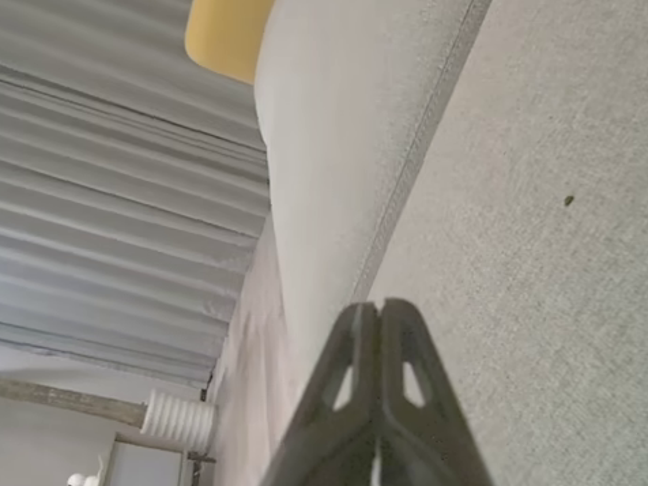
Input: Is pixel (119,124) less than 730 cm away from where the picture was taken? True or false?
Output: True.
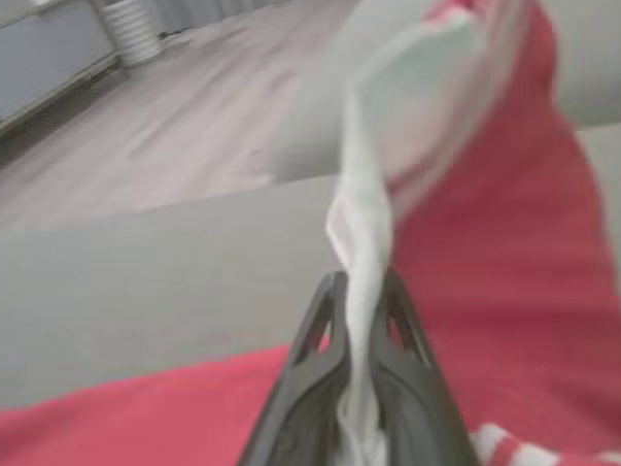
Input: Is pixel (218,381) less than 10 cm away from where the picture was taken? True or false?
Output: False.
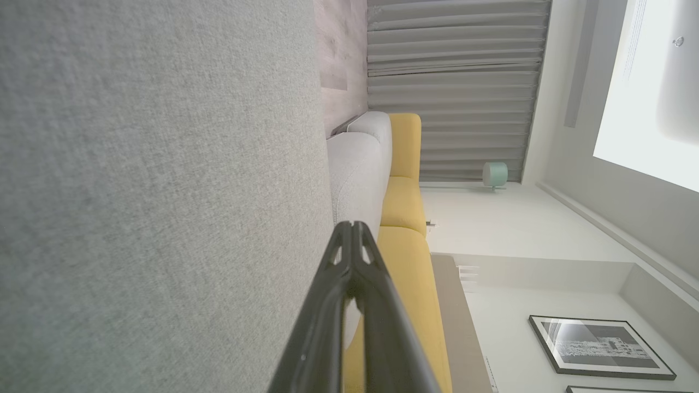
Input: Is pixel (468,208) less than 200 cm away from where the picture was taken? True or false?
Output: False.
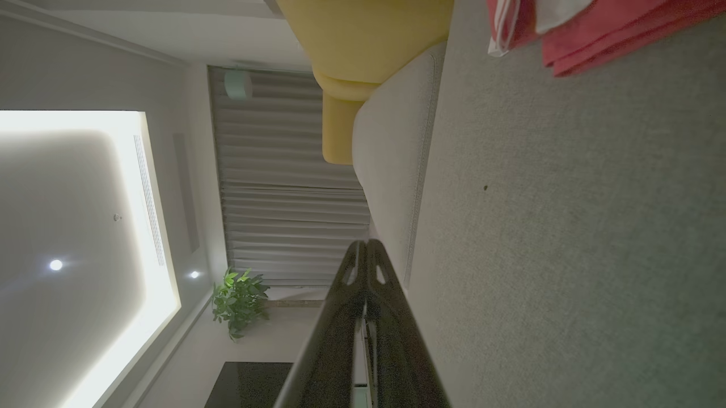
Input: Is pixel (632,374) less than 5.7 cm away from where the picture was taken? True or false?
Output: False.
